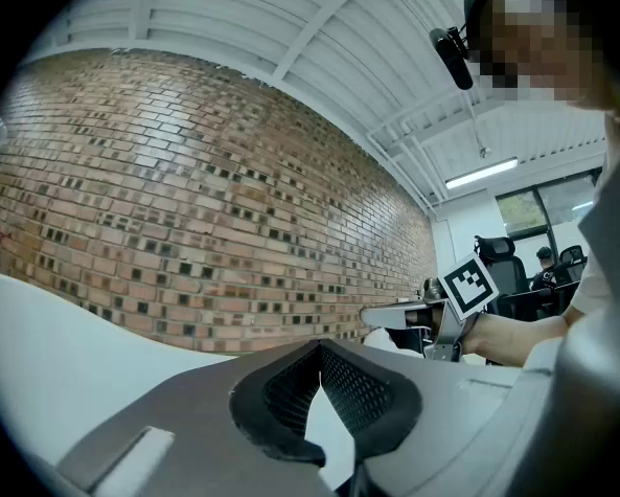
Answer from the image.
[request] What's the camera's distance to the point at x=188, y=366? (in m) Round it.
[reply] That's 0.40 metres.
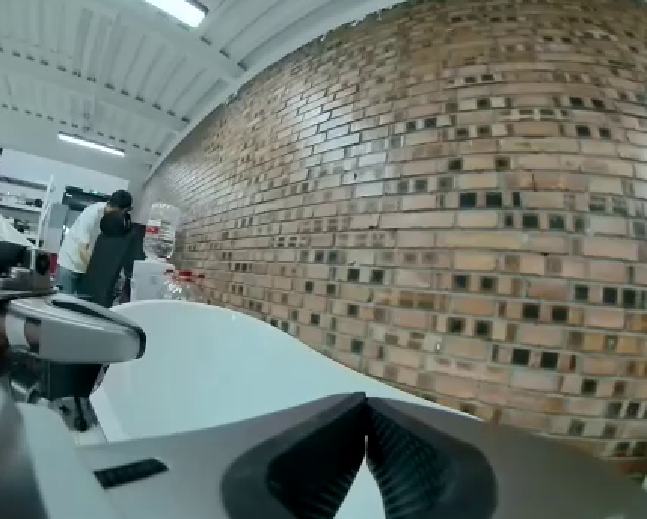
[request] What's the camera's distance to the point at x=346, y=300? (in m) Round it.
[reply] That's 0.77 metres.
